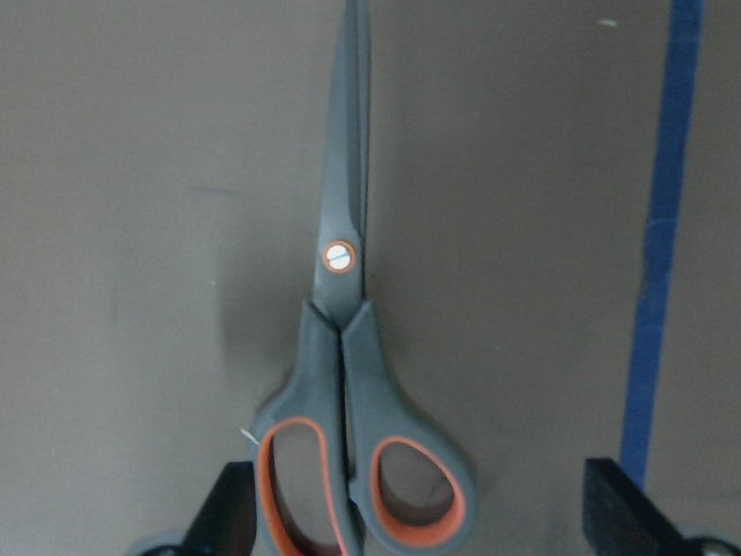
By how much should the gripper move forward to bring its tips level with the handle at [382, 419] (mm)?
25

